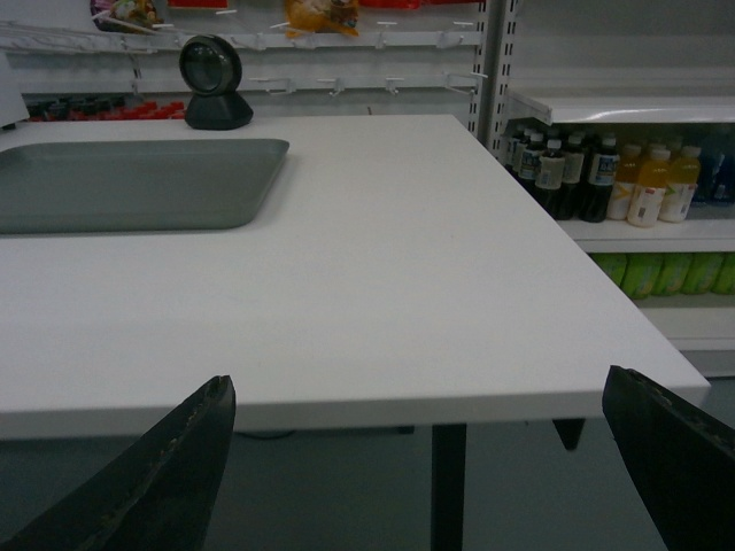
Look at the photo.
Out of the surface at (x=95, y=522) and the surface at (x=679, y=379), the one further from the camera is the surface at (x=679, y=379).
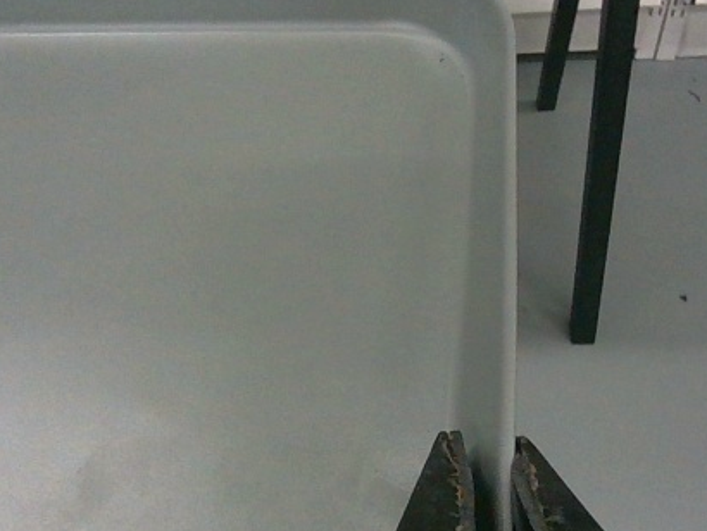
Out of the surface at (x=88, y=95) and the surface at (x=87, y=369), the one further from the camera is the surface at (x=88, y=95).
